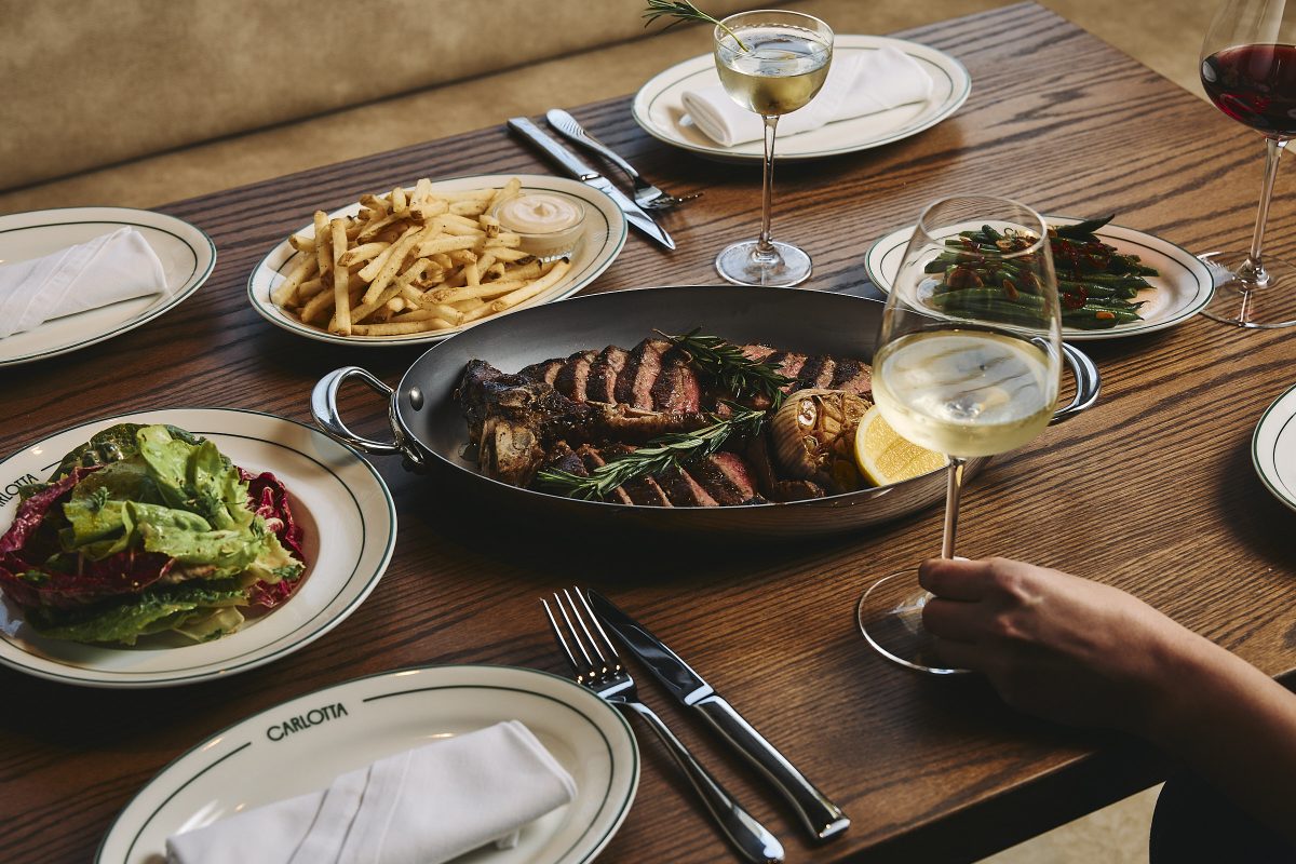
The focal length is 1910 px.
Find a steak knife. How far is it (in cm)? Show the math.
Location: (724, 720)
Edge pixels: (591, 593), (840, 832)
Apparent size = √((840 - 591)² + (832 - 593)²) = 345 px
Actual size ≈ 15.9 cm
Distance = focal length · actual size / apparent size = 1910 · 15.9 / 345 = 88.0 cm
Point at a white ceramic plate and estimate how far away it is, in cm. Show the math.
Location: (577, 278)
Edge pixels: (253, 300), (623, 223)
Apparent size = √((623 - 253)² + (300 - 223)²) = 378 px
Actual size ≈ 23.8 cm
Distance = focal length · actual size / apparent size = 1910 · 23.8 / 378 = 120.3 cm
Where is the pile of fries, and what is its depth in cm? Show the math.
Location: (410, 264)
Edge pixels: (277, 286), (566, 260)
Apparent size = √((566 - 277)² + (286 - 260)²) = 290 px
Actual size ≈ 17.7 cm
Distance = focal length · actual size / apparent size = 1910 · 17.7 / 290 = 116.6 cm
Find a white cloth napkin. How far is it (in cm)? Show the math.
Location: (825, 108)
Edge pixels: (693, 123), (927, 73)
Apparent size = √((927 - 693)² + (123 - 73)²) = 239 px
Actual size ≈ 17.2 cm
Distance = focal length · actual size / apparent size = 1910 · 17.2 / 239 = 137.5 cm
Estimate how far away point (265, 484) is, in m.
0.98
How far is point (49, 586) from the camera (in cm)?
89.8
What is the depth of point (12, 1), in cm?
178.0
